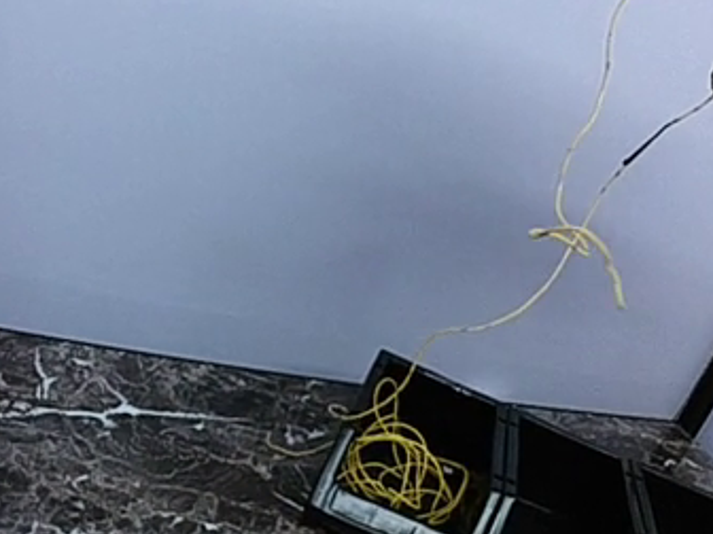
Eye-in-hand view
**Question:** What depth does the camera see the spot at <245, 293> at?
A) 66.9 cm B) 115.4 cm
**Answer:** A

**Question:** How much extra distance from the camera does the spot at <215, 255> have compared with the spot at <49, 123>?
A) 35.4 cm B) 18.8 cm C) 5.3 cm D) 10.0 cm
**Answer:** D

**Question:** between the spot at <709, 189> and the spot at <147, 87> which is further from camera
A) the spot at <147, 87> B) the spot at <709, 189>
**Answer:** B

**Question:** distance the spot at <219, 354> and the spot at <259, 501>
A) 11.5 cm B) 21.5 cm C) 40.3 cm
**Answer:** B

**Question:** Find the distance between the spot at <219, 354> and the camera.
A) 317.8 cm B) 68.8 cm C) 147.9 cm D) 32.0 cm
**Answer:** B

**Question:** what is distance of the spot at <259, 501> to the camera
A) 50.0 cm B) 171.7 cm C) 92.6 cm D) 27.0 cm
**Answer:** A

**Question:** how far is the spot at <245, 293> from the spot at <709, 189> in real life
A) 30.2 cm B) 56.7 cm
**Answer:** B

